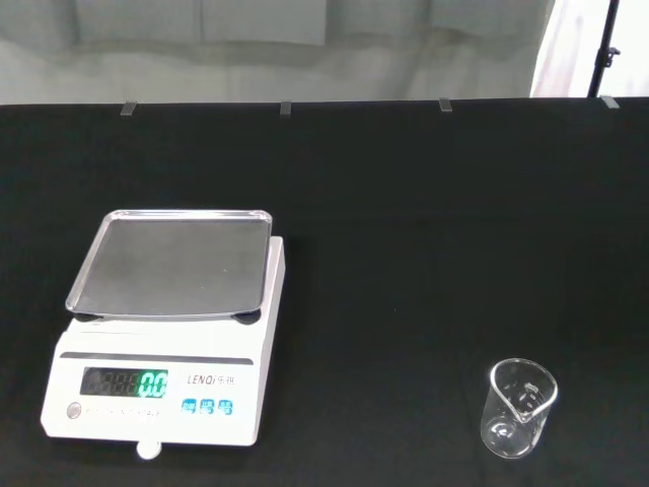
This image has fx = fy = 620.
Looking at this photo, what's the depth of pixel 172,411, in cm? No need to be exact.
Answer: Pixel 172,411 sits about 55 centimeters away.
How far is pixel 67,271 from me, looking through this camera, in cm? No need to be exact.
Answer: I'd estimate 73 centimeters.
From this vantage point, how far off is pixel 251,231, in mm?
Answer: Around 685 millimeters.
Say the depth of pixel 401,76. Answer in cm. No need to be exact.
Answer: Pixel 401,76 sits about 120 centimeters away.
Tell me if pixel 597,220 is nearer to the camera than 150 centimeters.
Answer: yes
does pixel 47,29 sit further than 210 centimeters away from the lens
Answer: no
